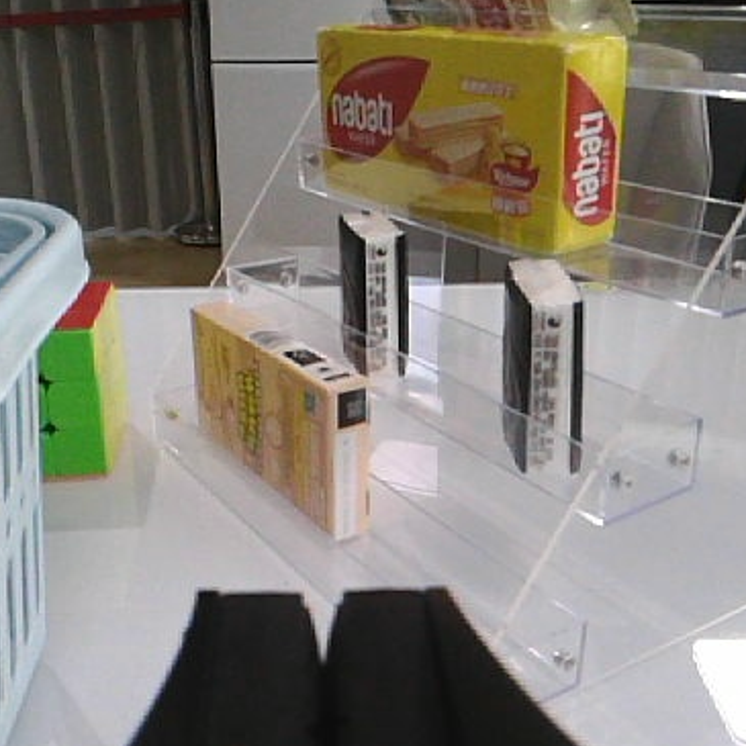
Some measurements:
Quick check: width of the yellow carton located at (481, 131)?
roughly 9.4cm
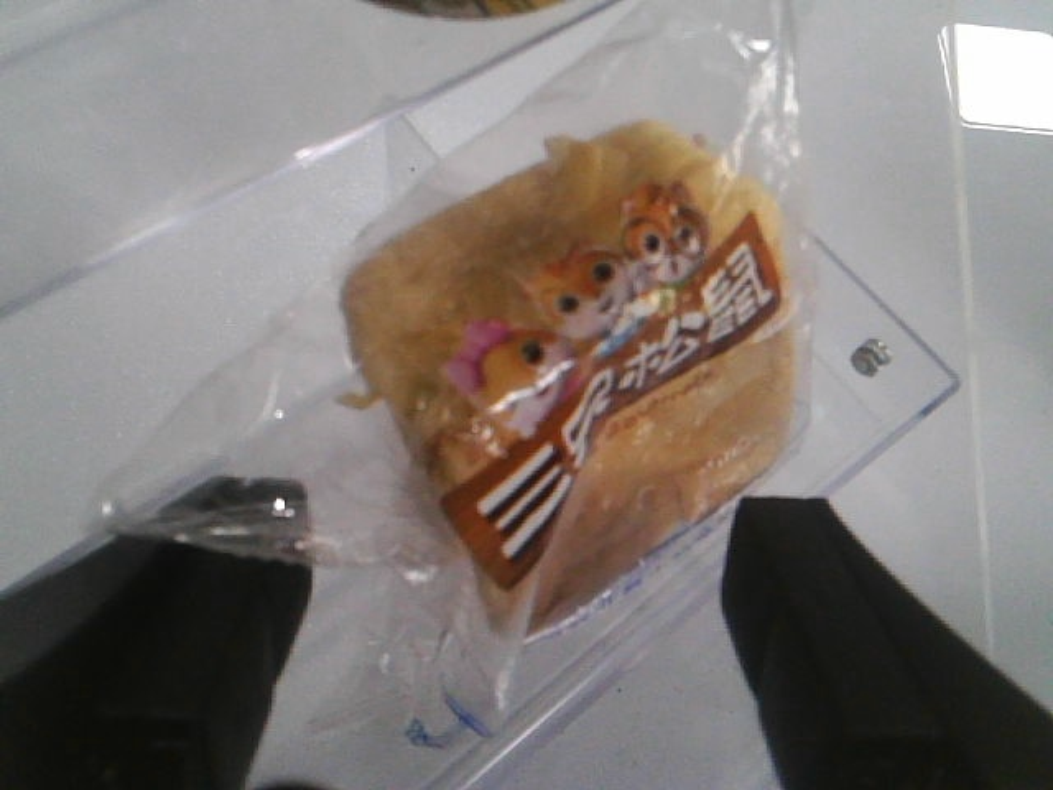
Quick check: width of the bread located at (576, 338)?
roughly 7.4cm
